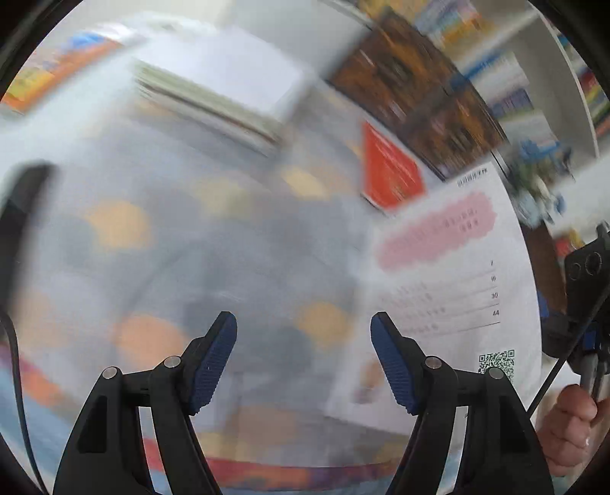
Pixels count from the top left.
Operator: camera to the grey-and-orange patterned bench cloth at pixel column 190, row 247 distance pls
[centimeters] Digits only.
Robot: 16.5
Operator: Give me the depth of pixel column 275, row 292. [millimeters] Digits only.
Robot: 188
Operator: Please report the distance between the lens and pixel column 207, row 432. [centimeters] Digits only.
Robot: 12.0
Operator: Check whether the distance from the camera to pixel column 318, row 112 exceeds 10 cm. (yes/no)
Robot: yes
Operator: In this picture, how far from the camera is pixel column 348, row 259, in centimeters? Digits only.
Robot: 24.0
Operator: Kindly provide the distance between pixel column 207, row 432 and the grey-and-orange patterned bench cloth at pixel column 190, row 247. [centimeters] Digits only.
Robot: 14.0
